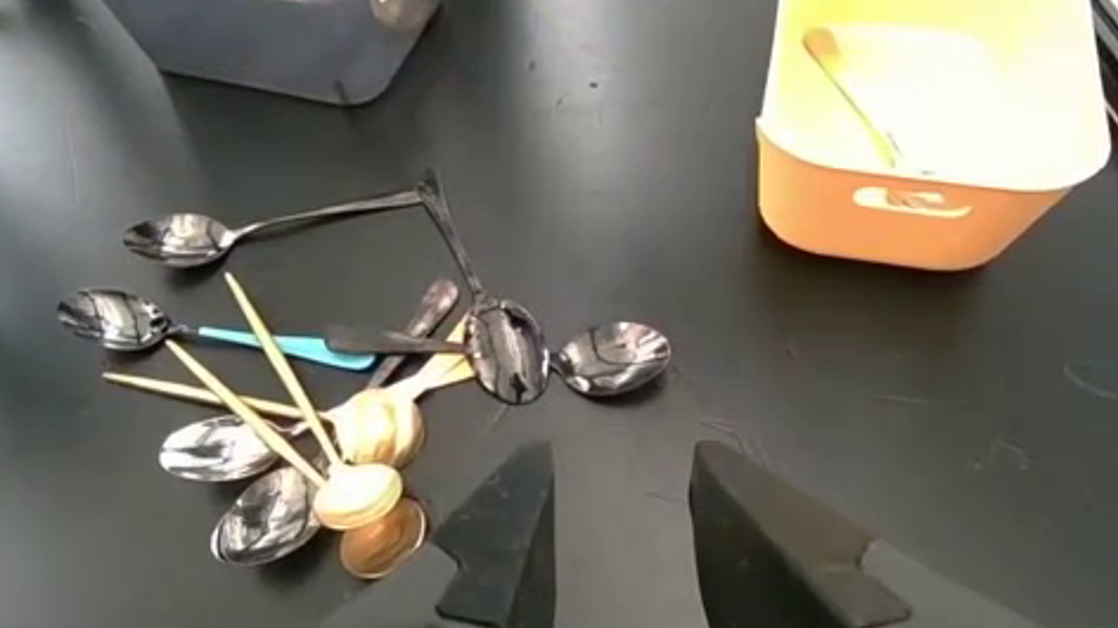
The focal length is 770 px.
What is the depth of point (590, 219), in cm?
44.4
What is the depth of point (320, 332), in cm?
41.8
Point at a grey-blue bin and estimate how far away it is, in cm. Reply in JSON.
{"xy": [221, 27], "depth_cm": 47.1}
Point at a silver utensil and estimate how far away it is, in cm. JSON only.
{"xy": [183, 238], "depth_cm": 42.3}
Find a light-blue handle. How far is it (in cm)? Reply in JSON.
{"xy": [304, 347], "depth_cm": 40.9}
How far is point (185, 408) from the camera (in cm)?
40.5
